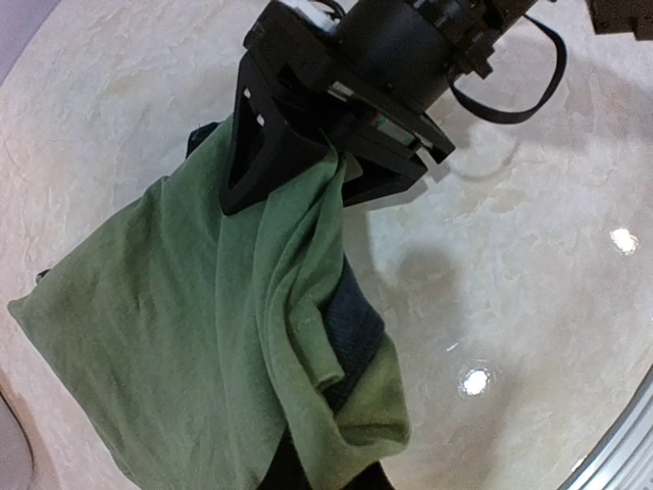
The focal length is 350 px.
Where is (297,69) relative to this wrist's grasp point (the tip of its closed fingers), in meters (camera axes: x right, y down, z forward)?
(-0.009, -0.110, 0.016)

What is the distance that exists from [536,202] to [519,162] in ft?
0.095

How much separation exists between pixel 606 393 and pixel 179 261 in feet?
1.077

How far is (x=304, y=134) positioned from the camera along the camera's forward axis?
12.0 cm

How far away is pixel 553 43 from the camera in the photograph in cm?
20.5

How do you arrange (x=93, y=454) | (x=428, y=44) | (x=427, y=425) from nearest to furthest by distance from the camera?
(x=428, y=44), (x=427, y=425), (x=93, y=454)

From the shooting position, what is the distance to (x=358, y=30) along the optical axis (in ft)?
0.382

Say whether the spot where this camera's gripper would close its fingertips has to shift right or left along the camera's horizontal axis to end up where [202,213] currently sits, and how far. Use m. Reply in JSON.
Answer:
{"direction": "left", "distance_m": 0.075}

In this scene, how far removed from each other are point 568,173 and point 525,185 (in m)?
0.039

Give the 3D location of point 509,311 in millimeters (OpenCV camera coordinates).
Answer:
(121, 47, 202)

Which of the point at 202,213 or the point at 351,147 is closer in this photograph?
the point at 351,147

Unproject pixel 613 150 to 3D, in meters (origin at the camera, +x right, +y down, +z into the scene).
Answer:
(0.223, -0.069, 0.197)

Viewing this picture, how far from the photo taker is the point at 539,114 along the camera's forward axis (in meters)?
0.205

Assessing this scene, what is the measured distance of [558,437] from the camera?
0.627ft

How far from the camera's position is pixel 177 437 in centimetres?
20.3

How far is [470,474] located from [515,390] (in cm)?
7.1

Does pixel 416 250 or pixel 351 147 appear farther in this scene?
pixel 416 250

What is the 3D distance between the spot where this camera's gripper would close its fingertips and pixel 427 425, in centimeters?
14.9

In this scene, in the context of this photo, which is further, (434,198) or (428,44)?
(434,198)

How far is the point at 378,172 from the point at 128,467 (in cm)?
29.6

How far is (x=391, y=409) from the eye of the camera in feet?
0.278

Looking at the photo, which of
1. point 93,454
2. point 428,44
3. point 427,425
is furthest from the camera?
point 93,454

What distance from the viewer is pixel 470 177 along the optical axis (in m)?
0.209

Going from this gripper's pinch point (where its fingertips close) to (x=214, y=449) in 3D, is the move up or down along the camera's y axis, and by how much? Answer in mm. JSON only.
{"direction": "down", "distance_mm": 87}

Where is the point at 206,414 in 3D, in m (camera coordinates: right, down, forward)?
(-0.076, 0.114, 0.198)

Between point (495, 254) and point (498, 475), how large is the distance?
16.7 centimetres

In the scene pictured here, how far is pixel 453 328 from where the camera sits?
0.206 meters
